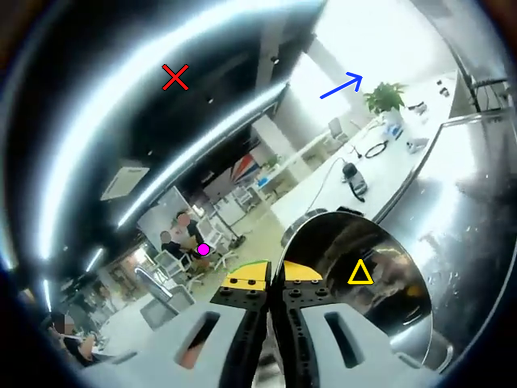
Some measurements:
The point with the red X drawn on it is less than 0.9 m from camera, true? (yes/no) no
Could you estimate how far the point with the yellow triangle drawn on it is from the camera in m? approximately 0.16 m
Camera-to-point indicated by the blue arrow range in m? approximately 2.49 m
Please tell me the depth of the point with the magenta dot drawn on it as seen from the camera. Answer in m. approximately 2.85 m
